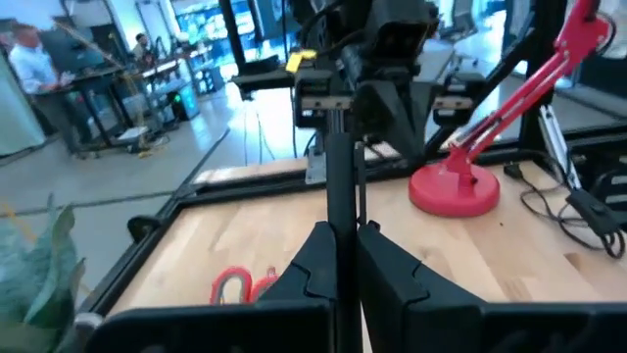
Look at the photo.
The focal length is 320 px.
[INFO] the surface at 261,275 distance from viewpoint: 465 mm
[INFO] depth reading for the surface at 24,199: 3037 mm
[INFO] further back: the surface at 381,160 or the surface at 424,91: the surface at 381,160
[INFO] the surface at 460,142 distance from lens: 488 mm
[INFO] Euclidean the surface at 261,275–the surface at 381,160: 341 mm
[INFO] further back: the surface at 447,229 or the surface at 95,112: the surface at 95,112
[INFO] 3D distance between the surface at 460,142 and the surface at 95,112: 4164 mm
